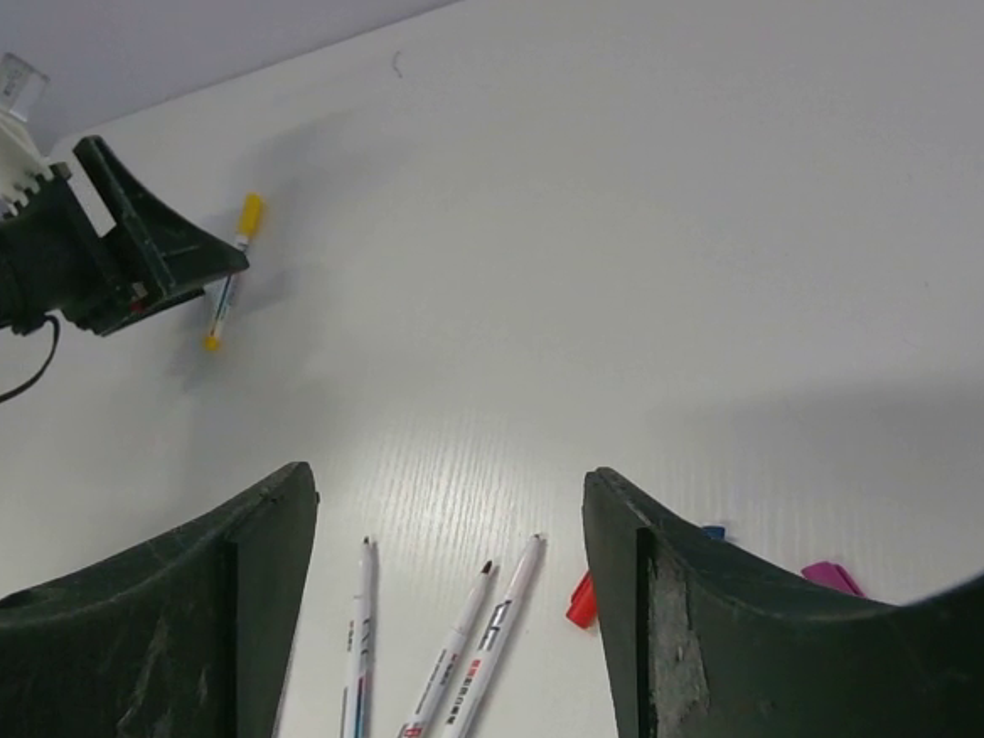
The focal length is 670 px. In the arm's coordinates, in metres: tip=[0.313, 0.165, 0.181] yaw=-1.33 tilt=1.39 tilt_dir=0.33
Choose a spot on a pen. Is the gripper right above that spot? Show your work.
Pen: at (411, 733)
Where the gripper would land: (637, 607)
Gap right in the picture: about -0.106 m
Gap up in the picture: about -0.049 m
Picture right, in the arm's axes = (cos(yaw), sin(yaw)) = (cos(-1.33), sin(-1.33)) = (0.238, -0.971)
Picture up, in the arm's axes = (-sin(yaw), cos(yaw)) = (0.971, 0.238)
Move = gap right * picture right + gap up * picture up = -0.106 * (0.238, -0.971) + (-0.049) * (0.971, 0.238) = (-0.073, 0.091) m
Goal = tip + move = (0.313, 0.165) + (-0.073, 0.091) = (0.240, 0.256) m
Length of the move = sqrt((-0.073)^2 + 0.091^2) = 0.117 m
Lined up (within 0.02 m)? 0.117 >= 0.02, so no
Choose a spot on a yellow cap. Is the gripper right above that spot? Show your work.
Yellow cap: at (253, 206)
Where the gripper would land: (637, 607)
Gap right in the picture: about -0.265 m
Gap up in the picture: about 0.327 m
Picture right, in the arm's axes = (cos(yaw), sin(yaw)) = (cos(-1.33), sin(-1.33)) = (0.238, -0.971)
Picture up, in the arm's axes = (-sin(yaw), cos(yaw)) = (0.971, 0.238)
Move = gap right * picture right + gap up * picture up = -0.265 * (0.238, -0.971) + 0.327 * (0.971, 0.238) = (0.254, 0.335) m
Goal = tip + move = (0.313, 0.165) + (0.254, 0.335) = (0.567, 0.500) m
Length of the move = sqrt(0.254^2 + 0.335^2) = 0.420 m
Lined up (within 0.02 m)? 0.420 >= 0.02, so no
